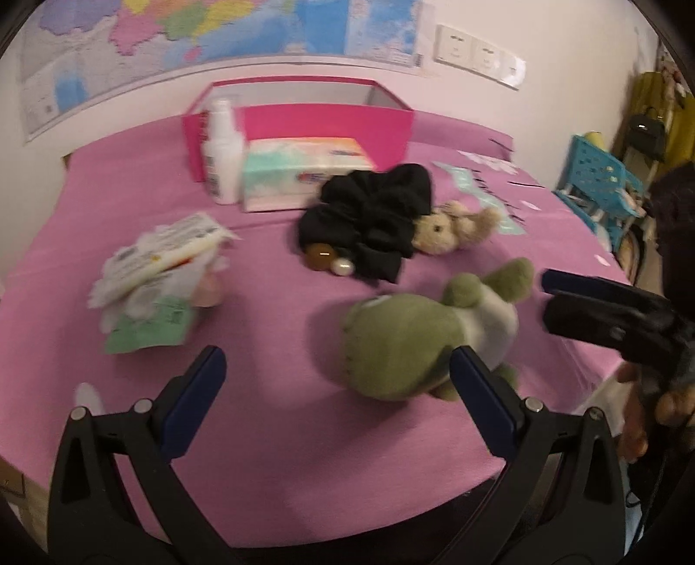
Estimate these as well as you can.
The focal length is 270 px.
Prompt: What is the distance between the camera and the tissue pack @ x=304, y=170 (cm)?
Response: Its depth is about 23.1 cm.

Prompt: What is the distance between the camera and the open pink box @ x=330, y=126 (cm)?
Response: Its depth is about 28.0 cm.

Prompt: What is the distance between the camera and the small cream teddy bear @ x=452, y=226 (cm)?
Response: Its depth is about 21.9 cm.

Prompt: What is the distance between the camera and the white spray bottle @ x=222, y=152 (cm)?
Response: Its depth is about 22.6 cm.

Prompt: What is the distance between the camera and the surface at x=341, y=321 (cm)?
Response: Its depth is about 18.1 cm.

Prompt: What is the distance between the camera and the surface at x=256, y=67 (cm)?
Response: Its depth is about 35.1 cm.

